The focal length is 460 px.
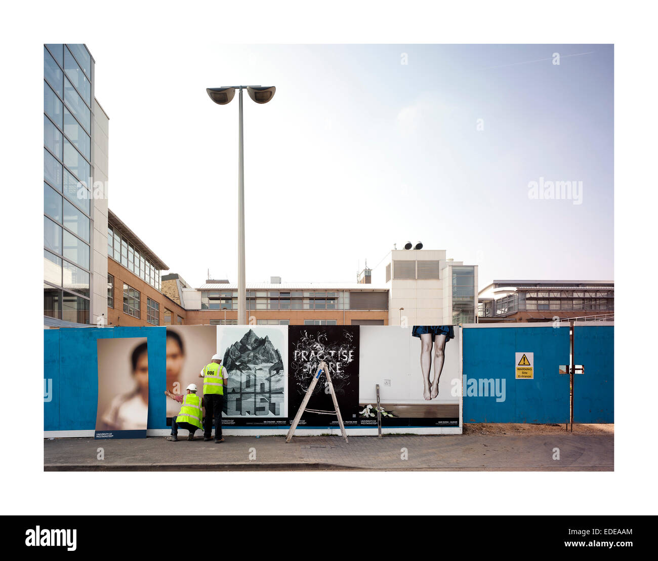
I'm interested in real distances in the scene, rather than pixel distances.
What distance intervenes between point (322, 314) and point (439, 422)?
47.0 m

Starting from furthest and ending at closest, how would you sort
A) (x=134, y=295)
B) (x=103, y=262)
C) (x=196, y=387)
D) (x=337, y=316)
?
(x=337, y=316)
(x=134, y=295)
(x=103, y=262)
(x=196, y=387)

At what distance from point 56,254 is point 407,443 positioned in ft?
48.2

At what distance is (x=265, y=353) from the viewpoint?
34.3 feet

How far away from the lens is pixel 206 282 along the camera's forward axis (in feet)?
217

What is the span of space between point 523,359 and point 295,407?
5.32 m

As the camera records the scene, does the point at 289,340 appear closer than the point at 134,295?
Yes

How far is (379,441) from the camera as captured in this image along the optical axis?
968 cm

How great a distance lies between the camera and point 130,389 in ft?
33.7

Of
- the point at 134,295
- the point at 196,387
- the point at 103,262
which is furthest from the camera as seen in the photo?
the point at 134,295

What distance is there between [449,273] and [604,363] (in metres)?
46.5

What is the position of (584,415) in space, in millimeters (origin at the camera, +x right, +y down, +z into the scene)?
(5848, 3089, 10555)

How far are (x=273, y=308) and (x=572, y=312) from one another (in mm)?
39203

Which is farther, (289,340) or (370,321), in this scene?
(370,321)

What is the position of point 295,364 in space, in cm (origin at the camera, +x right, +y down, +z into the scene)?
(-75, 190, 1045)

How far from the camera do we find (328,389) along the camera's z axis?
1027 centimetres

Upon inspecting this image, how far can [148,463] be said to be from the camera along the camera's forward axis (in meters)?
7.90

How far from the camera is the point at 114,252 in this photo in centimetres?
2953

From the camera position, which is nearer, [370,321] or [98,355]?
[98,355]

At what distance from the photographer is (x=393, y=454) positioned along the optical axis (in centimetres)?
861

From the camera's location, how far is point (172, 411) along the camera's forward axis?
10.2 meters

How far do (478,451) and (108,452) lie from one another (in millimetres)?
7091

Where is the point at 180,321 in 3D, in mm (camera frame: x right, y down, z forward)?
(-18219, 5076, 56719)
